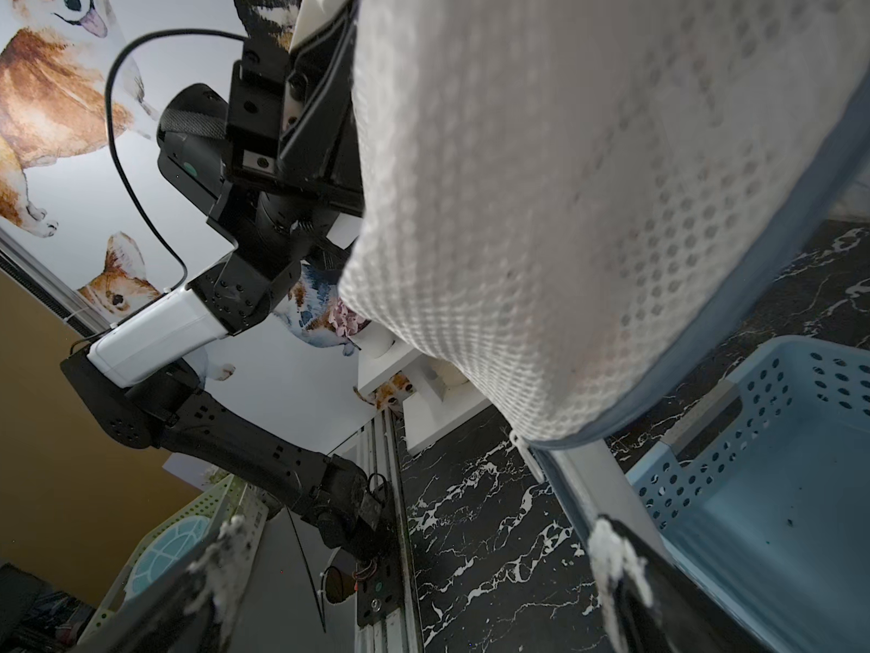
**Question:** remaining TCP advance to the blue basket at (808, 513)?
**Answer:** Along the tool axis, the blue basket at (808, 513) sits beyond the tool tip by 14.5 centimeters.

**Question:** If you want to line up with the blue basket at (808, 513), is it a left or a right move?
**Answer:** To reach the blue basket at (808, 513), the hand has to go right.

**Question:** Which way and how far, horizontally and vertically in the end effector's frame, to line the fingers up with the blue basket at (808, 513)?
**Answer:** The in-plane displacement from the gripper axis to the blue basket at (808, 513) amounts to 31.4 centimeters to the right and 16.9 centimeters down.

